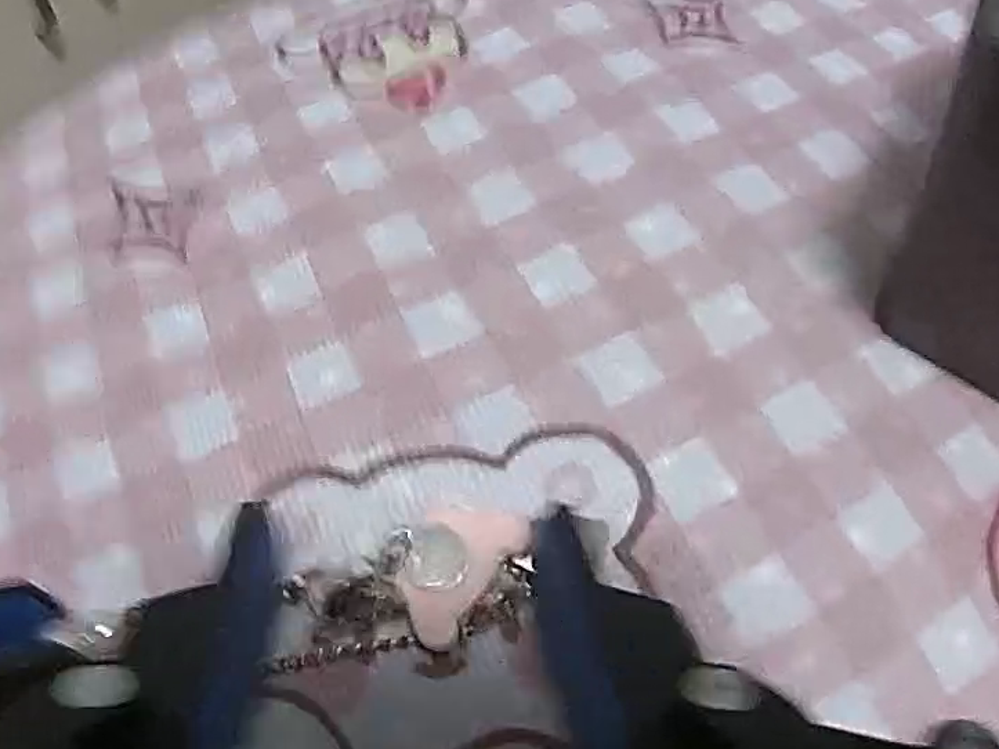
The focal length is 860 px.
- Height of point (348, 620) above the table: 0.0 centimetres.
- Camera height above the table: 12.5 centimetres.
